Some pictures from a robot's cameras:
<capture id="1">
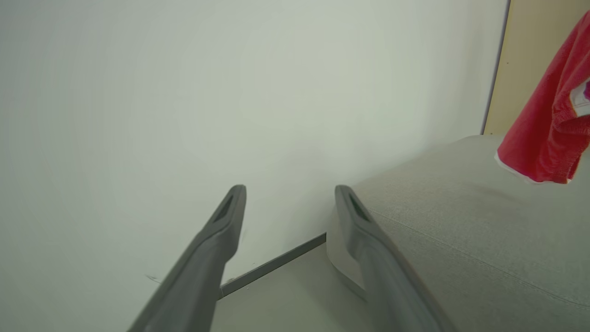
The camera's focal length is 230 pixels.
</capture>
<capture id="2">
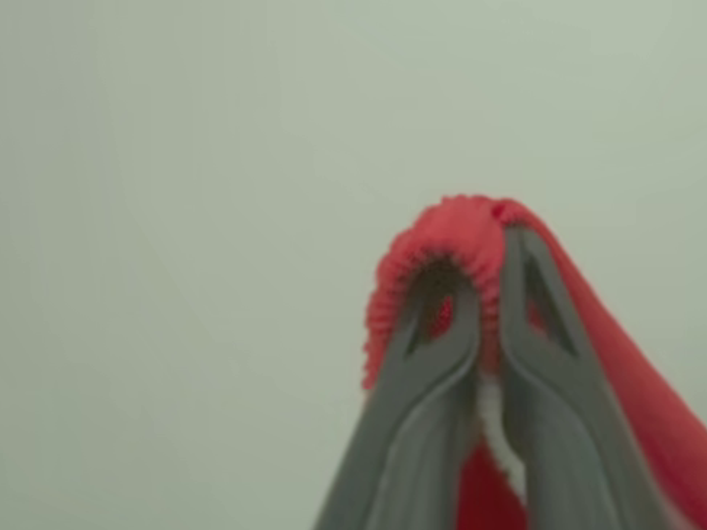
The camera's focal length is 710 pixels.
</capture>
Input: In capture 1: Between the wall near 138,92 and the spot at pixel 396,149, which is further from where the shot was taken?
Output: spot at pixel 396,149
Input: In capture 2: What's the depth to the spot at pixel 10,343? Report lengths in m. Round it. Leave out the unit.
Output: 0.67
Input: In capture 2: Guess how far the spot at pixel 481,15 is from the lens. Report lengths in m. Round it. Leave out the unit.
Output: 0.71
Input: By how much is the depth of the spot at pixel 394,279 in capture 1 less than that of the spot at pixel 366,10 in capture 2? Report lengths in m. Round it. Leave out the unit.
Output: 0.63
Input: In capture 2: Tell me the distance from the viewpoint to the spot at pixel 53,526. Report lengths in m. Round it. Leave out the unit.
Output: 0.67
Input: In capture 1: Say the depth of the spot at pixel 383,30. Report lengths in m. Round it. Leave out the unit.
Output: 0.80
